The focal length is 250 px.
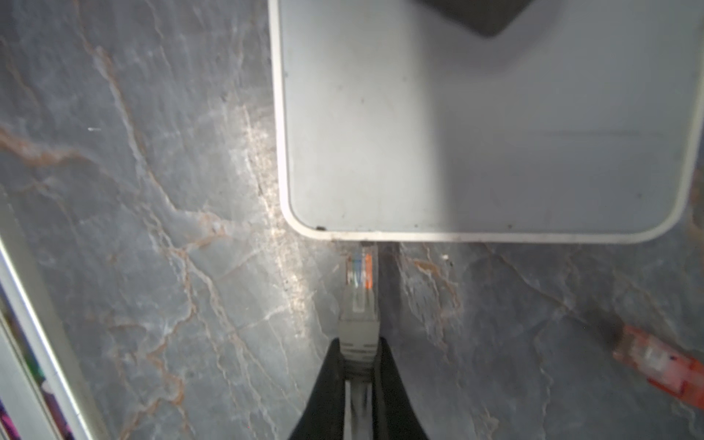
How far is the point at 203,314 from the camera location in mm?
102

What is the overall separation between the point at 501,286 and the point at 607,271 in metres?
0.036

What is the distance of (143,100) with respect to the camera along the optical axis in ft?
0.291

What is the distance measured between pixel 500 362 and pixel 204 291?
12.0 cm

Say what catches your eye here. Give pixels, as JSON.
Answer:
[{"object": "plug", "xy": [360, 274]}]

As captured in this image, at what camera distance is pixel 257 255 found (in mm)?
96

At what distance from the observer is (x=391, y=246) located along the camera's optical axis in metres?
0.091

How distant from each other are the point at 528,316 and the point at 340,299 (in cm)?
7.1

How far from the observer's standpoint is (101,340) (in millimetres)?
108

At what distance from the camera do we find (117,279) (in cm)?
10.2

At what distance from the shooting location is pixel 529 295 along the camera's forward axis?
0.299 feet

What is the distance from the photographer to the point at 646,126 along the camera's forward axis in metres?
0.078

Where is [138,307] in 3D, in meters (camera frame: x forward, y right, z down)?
(0.103, -0.091, 0.037)

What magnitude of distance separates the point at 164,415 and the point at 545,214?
0.175 meters

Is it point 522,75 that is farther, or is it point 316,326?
point 316,326

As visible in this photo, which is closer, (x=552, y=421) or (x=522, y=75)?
(x=522, y=75)

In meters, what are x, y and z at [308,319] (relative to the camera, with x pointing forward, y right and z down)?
(0.099, -0.019, 0.040)
